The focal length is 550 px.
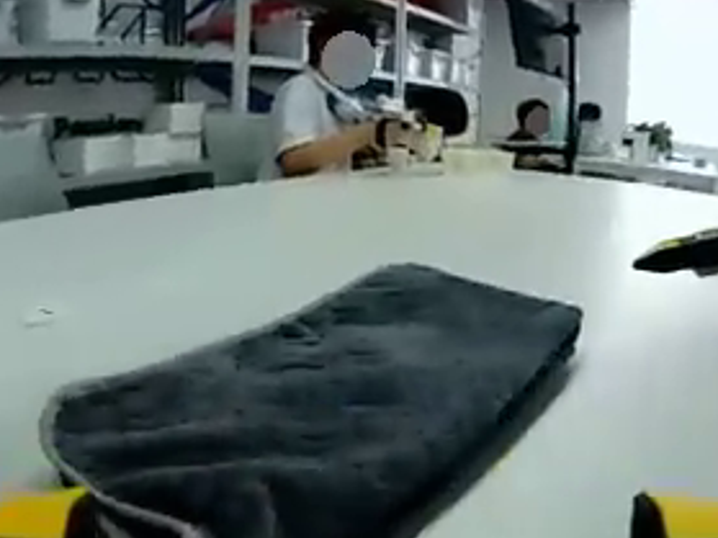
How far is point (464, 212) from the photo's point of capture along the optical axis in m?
1.080

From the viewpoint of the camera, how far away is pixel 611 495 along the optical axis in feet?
0.826

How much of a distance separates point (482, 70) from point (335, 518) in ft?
19.033

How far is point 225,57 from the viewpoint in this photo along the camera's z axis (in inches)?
101.86

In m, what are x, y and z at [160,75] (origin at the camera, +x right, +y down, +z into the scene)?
(-1.090, -1.037, 2.678)

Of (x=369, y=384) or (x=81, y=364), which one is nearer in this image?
(x=369, y=384)

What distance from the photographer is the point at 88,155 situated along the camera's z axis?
2179mm

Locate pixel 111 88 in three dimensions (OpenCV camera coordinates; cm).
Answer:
(-127.6, -90.7, 246.1)

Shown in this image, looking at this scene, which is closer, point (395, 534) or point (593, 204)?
point (395, 534)

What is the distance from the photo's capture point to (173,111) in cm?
251.2

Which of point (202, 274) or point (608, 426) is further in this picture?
point (202, 274)

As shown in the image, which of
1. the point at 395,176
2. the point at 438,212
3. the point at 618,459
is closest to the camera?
the point at 618,459

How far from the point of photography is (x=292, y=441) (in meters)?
0.253

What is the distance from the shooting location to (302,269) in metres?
0.668

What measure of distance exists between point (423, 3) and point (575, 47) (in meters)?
2.891

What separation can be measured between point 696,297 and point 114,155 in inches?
90.43

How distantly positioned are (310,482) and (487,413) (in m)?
0.122

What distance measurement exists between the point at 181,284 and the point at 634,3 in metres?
6.036

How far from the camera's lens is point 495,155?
5.969 ft

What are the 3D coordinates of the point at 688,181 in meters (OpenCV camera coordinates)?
(2.154, -0.567, 3.048)

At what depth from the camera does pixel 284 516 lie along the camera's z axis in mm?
192

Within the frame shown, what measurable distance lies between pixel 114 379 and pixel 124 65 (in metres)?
2.574

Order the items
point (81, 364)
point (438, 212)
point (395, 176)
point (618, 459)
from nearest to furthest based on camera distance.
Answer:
point (618, 459) → point (81, 364) → point (438, 212) → point (395, 176)
